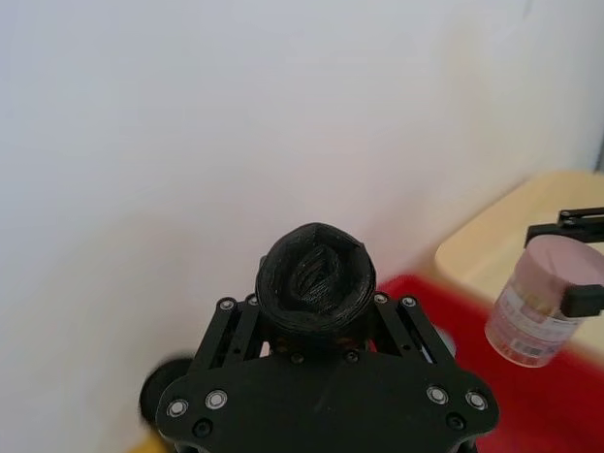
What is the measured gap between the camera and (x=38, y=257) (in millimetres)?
199

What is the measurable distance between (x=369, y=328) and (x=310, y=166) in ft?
0.630

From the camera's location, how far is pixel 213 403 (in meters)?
0.112

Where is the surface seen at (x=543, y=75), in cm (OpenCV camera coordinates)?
(34.4, -21.5, 53.7)

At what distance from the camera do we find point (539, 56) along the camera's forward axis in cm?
51.1

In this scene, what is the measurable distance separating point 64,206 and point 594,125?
90.6cm

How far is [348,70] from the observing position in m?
0.308

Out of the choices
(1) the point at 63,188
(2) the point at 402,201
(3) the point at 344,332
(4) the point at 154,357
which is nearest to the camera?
(3) the point at 344,332

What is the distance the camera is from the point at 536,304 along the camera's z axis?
230mm

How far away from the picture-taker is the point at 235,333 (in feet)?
0.471

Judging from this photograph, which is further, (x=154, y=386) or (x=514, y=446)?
(x=514, y=446)

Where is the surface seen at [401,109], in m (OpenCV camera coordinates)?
(0.096, -0.113, 0.366)

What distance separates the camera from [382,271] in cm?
42.7

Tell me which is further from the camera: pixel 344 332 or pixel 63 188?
pixel 63 188

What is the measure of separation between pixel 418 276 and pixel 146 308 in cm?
30.1

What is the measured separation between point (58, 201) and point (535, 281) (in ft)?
0.900

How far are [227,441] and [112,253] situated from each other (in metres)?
0.162

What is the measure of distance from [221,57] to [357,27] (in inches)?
4.91

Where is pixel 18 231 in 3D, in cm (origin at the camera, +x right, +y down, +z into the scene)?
(-14.2, 0.2, 19.0)

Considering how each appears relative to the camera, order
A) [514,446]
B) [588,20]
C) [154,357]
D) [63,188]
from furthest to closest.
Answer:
1. [588,20]
2. [514,446]
3. [154,357]
4. [63,188]

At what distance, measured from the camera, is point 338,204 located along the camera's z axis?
34.9 centimetres

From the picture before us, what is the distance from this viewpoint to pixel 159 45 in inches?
8.35

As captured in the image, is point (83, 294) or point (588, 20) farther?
point (588, 20)
